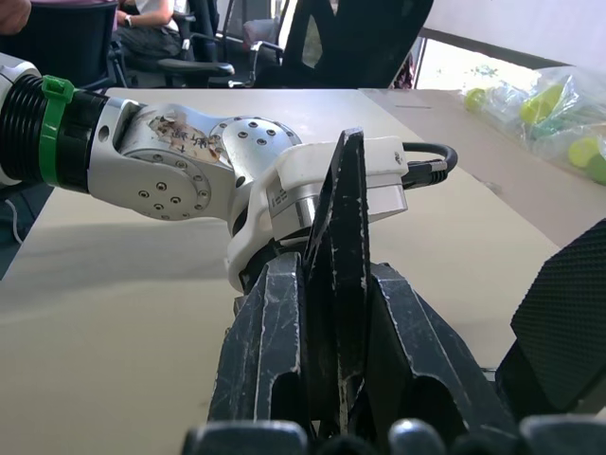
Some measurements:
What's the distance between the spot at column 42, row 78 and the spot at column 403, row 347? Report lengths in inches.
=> 9in
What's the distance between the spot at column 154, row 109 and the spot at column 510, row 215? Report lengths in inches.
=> 12in
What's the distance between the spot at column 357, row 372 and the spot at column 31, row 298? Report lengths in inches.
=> 9in
